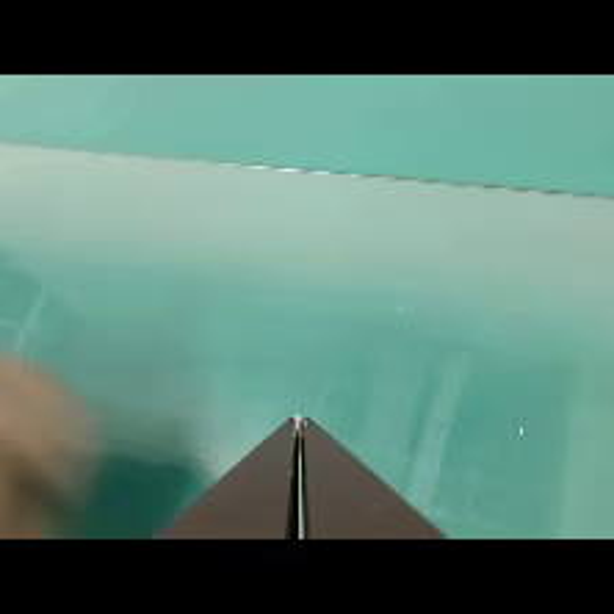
Query: I need to know: is pixel (460, 161) nearer the camera than pixel (421, 454) is?
Result: No.
Query: What's the distance to pixel (565, 474) from the camera position? A rough figure will do. Say it as you would aloud.
Result: Five hundred thirty-six millimetres.
Query: Can you tell if pixel (551, 383) is closer to the camera than pixel (488, 194)?
Result: Yes.
